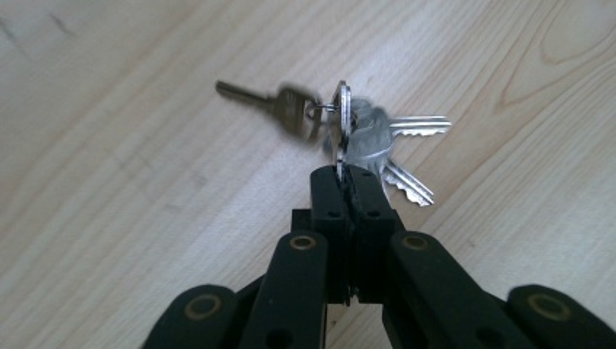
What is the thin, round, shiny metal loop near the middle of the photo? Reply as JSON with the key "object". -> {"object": "key ring"}
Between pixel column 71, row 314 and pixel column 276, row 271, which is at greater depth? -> pixel column 71, row 314
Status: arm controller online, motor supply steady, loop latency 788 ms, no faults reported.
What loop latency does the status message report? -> The reported loop latency is 788 ms.
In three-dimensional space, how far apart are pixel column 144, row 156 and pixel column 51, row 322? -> approx. 7.8 cm
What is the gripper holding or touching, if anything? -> A ring with keys on it
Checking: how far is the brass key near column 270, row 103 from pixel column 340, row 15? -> approx. 5.2 cm
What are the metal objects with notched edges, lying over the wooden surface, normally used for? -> Opening locks
